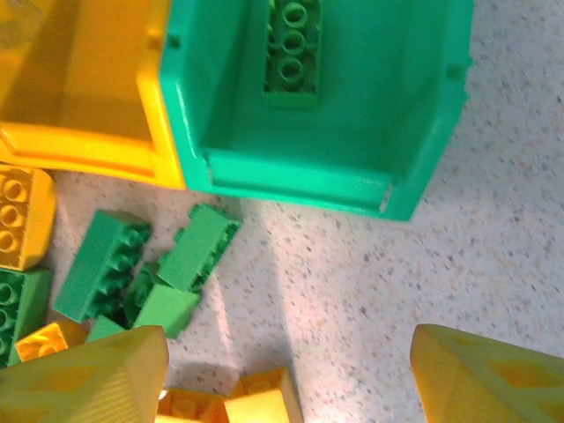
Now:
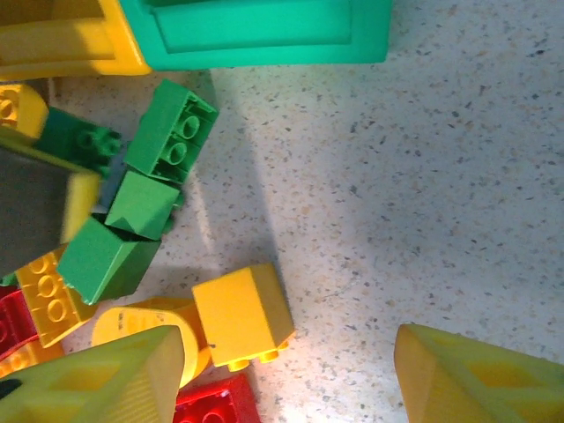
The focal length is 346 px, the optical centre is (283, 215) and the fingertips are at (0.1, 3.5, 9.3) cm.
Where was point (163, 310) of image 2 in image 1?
[191, 419]
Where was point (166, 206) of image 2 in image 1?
[187, 309]
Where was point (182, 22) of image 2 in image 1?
[233, 166]
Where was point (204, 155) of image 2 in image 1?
[226, 261]
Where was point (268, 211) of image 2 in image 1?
[286, 320]
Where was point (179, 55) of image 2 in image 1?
[222, 188]
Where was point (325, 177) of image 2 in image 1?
[339, 296]
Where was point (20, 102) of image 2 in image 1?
[34, 187]
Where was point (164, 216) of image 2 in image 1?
[185, 317]
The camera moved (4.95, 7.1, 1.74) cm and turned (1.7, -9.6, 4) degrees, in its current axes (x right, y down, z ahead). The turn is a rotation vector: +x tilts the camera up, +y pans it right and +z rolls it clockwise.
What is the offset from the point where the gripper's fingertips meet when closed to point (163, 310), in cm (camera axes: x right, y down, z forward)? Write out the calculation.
Match in image 1: (191, 419)
Lens distortion: small
With the camera's turn undone = (191, 419) rotated by (-1.7, 9.6, -4) degrees = (264, 431)
Disparity in y = 431 - 310 = 121 px
Pixels from centre = 431 - 215 = 216 px
Depth = (focal length · move down - pixels from centre · move ahead) / disparity = (346 · 7.1 - 216 · 1.74) / 121 = (2456.6 - 375.84) / 121 = 2080.76 / 121 = 17.2 cm
Right of the camera = (x - centre x) · depth / focal length = (163 - 283) · 17.2 / 346 = -6.0 cm
Down from the camera = (y - centre y) · depth / focal length = (310 - 215) · 17.2 / 346 = 4.7 cm
Offset = (right, down, depth) - fingertips = (-6.0, 4.7, 17.2) - (0.1, 3.5, 9.3) = (-6.1, 1.2, 7.9) cm
Would the fingertips close on that exact spot? no
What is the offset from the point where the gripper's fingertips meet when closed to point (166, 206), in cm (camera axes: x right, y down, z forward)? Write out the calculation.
Match in image 1: (187, 309)
Lens distortion: small
With the camera's turn undone = (187, 309) rotated by (-1.7, 9.6, -4) degrees = (254, 321)
Disparity in y = 321 - 206 = 115 px
Pixels from centre = 321 - 215 = 106 px
Depth = (focal length · move down - pixels from centre · move ahead) / disparity = (346 · 7.1 - 106 · 1.74) / 115 = (2456.6 - 184.44) / 115 = 2272.16 / 115 = 19.8 cm
Right of the camera = (x - centre x) · depth / focal length = (166 - 283) · 19.8 / 346 = -6.7 cm
Down from the camera = (y - centre y) · depth / focal length = (206 - 215) · 19.8 / 346 = -0.5 cm
Offset = (right, down, depth) - fingertips = (-6.7, -0.5, 19.8) - (0.1, 3.5, 9.3) = (-6.8, -4.0, 10.5) cm
Would the fingertips close on that exact spot? no
